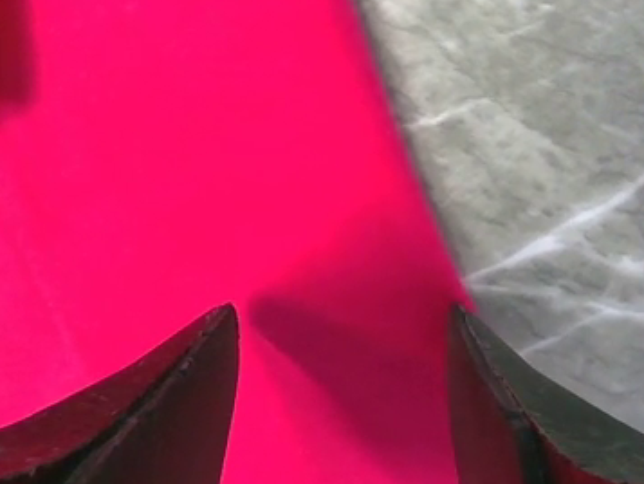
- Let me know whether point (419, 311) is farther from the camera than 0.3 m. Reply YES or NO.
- NO
